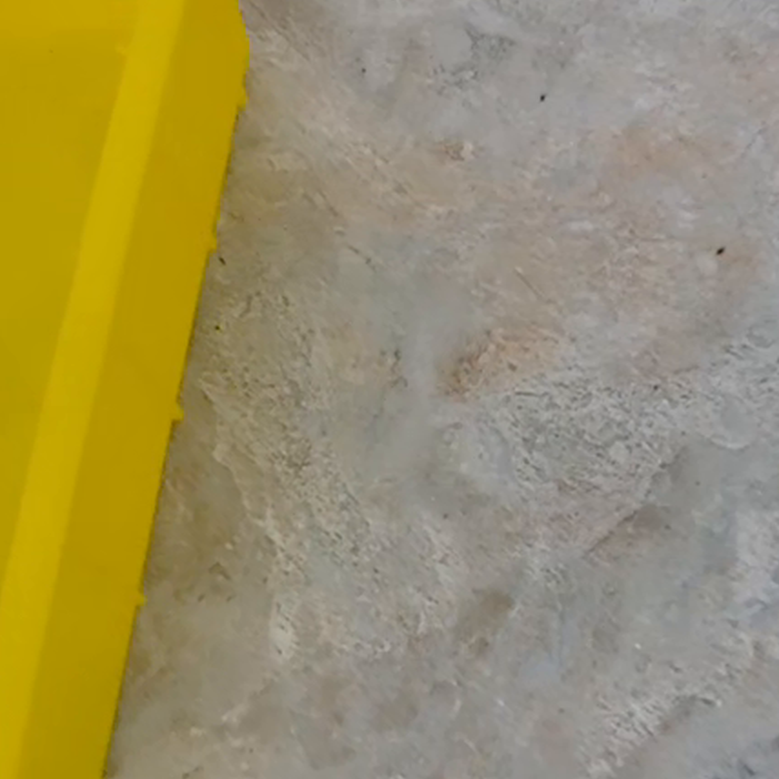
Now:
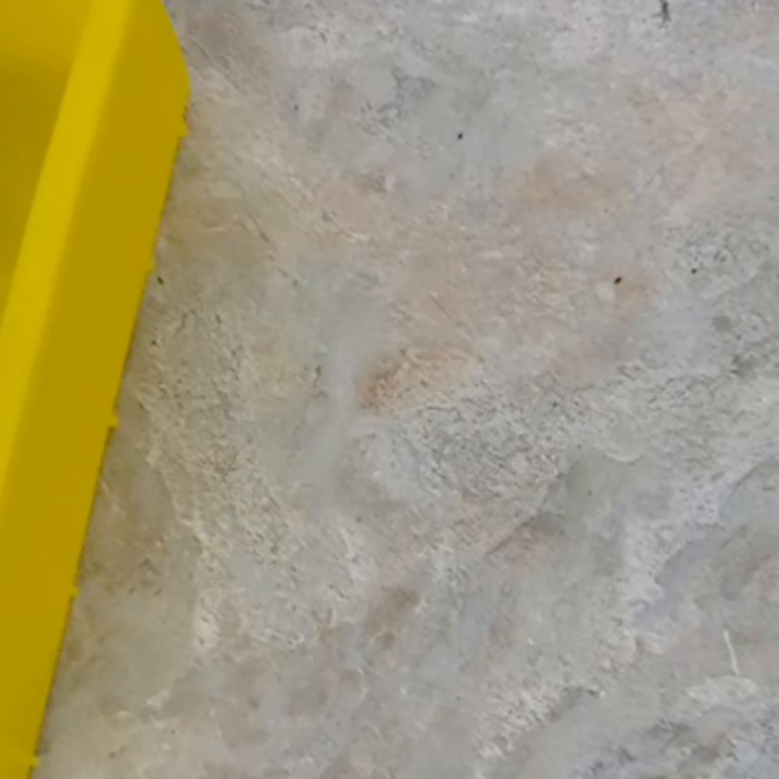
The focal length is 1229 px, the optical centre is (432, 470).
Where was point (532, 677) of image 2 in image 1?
[641, 685]
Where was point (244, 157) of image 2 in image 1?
[309, 125]
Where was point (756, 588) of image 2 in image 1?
out of view
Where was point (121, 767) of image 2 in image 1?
out of view
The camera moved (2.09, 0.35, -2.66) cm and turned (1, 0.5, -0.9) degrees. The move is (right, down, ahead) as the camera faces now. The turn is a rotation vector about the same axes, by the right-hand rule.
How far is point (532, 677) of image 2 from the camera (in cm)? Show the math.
Match in image 1: (641, 685)
Lens distortion: small, but non-square pixels can throw off triangulation
Depth ≈ 32.2 cm
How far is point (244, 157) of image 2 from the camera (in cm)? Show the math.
Match in image 1: (309, 125)
Lens distortion: small, but non-square pixels can throw off triangulation
Depth ≈ 37.8 cm
